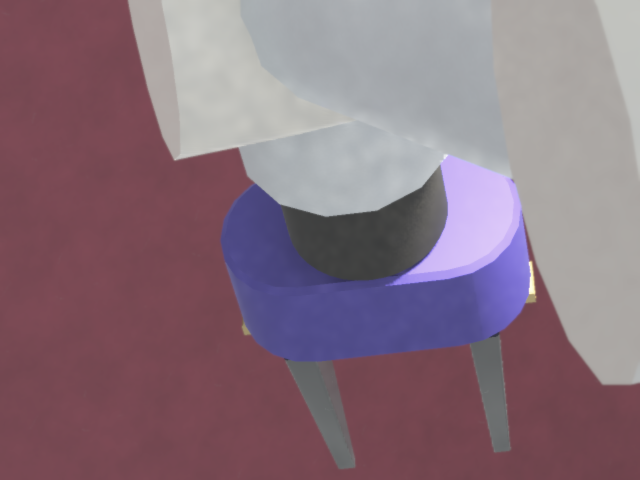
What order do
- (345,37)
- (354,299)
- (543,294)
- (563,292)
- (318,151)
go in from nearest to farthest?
(563,292) < (345,37) < (318,151) < (354,299) < (543,294)

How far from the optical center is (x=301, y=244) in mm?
786

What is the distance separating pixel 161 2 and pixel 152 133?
2.208 m

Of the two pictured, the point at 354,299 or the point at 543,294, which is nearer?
the point at 354,299

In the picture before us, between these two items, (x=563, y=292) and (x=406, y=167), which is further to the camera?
(x=406, y=167)

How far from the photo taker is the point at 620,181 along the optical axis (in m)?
0.418

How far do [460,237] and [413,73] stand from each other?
246 millimetres

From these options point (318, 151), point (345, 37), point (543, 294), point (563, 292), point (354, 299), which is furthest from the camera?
point (543, 294)

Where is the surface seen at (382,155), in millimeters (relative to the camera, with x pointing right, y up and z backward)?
(18, 24, -726)

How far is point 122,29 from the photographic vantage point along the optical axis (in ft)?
9.200

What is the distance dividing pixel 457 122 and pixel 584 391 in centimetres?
273.6

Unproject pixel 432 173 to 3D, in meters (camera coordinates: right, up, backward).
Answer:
(0.033, 0.020, -0.748)

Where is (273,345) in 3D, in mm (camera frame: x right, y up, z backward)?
(-15, -34, -822)

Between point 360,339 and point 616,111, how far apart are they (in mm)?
407

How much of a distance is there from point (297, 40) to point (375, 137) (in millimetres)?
99

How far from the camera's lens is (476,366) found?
0.848 metres

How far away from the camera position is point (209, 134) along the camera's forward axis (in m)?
0.684

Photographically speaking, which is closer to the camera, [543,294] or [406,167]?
[406,167]

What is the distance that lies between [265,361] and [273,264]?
222.6 cm

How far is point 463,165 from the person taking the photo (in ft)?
2.656

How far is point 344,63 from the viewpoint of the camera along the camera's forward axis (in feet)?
1.956

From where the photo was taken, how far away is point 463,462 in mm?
3198

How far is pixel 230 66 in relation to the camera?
2.189ft
